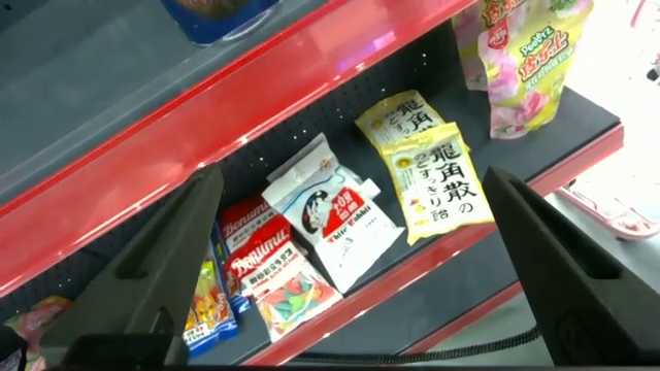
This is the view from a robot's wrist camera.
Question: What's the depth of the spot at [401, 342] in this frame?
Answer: Estimated at 82.0 centimetres.

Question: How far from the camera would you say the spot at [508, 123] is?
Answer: About 53.8 centimetres from the camera.

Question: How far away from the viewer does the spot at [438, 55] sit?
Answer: Around 64.7 centimetres.

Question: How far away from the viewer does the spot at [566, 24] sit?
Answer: It's roughly 45.6 centimetres from the lens.

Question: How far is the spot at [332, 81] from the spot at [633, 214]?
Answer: I'd say 99.9 centimetres.

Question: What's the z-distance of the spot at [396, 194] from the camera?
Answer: Around 56.6 centimetres.

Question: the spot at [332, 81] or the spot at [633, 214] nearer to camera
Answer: The spot at [332, 81], by the look of it.

